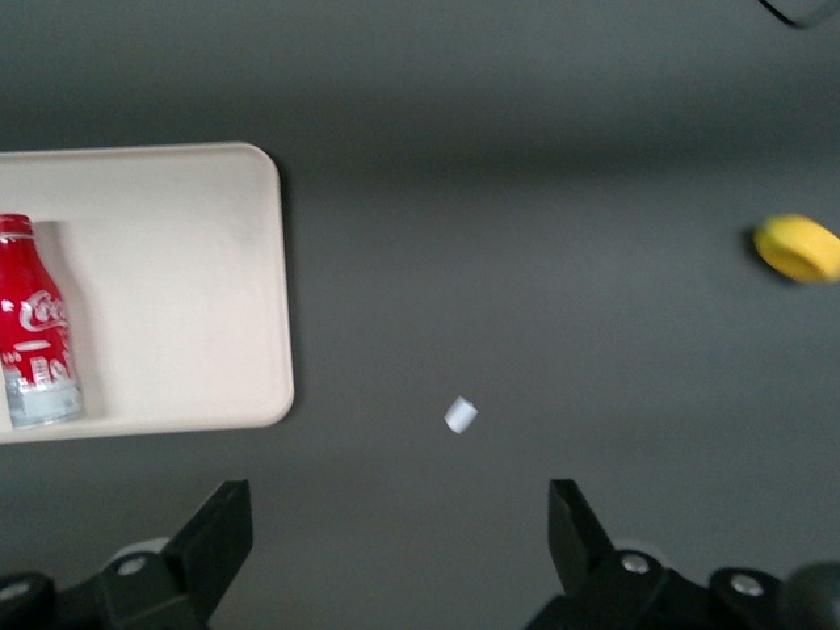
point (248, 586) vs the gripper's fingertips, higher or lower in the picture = lower
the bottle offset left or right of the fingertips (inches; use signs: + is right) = -13
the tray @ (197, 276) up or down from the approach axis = up
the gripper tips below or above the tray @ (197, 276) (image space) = below
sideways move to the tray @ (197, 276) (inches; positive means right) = -8
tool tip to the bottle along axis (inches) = 11
